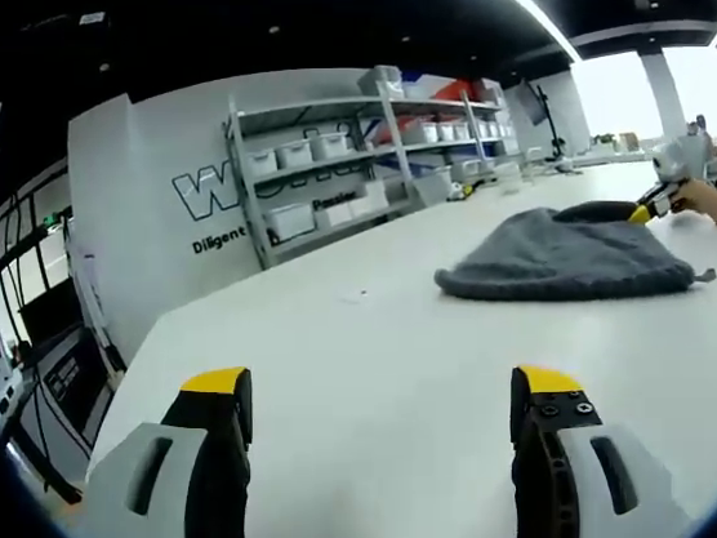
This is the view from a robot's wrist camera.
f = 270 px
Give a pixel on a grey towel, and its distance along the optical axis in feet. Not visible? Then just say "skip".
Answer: [561, 259], 0.9 ft
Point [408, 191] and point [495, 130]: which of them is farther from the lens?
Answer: Point [495, 130].
